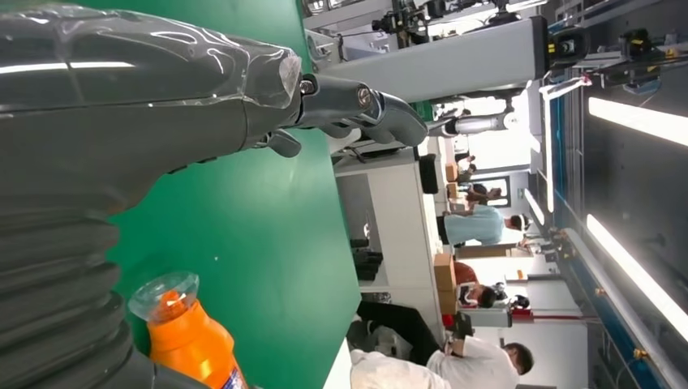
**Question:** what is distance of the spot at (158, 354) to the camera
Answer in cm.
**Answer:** 33.5 cm from the camera.

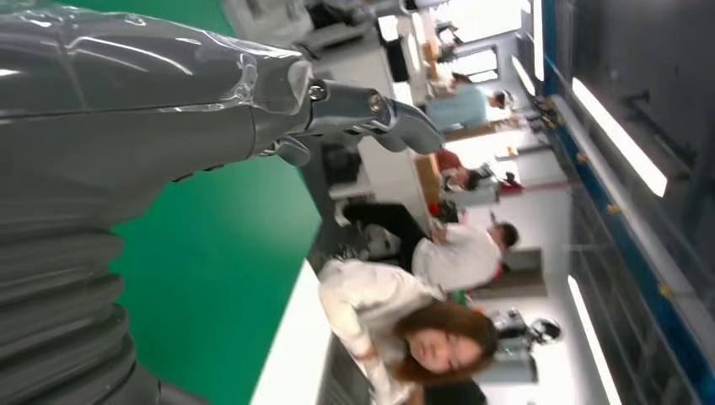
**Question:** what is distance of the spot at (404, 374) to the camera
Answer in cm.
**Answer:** 113.3 cm from the camera.

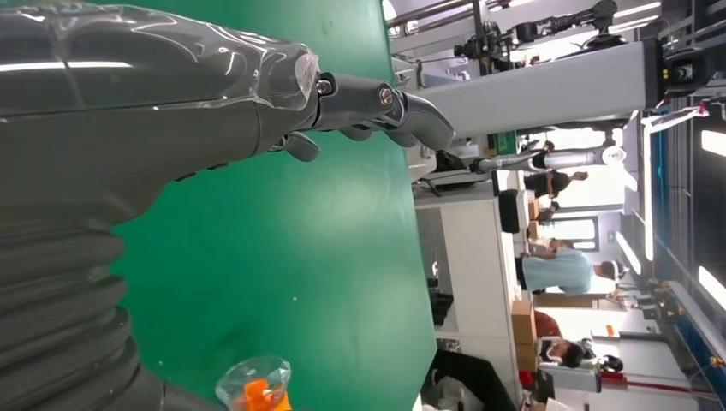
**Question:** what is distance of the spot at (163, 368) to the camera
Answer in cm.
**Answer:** 31.0 cm from the camera.

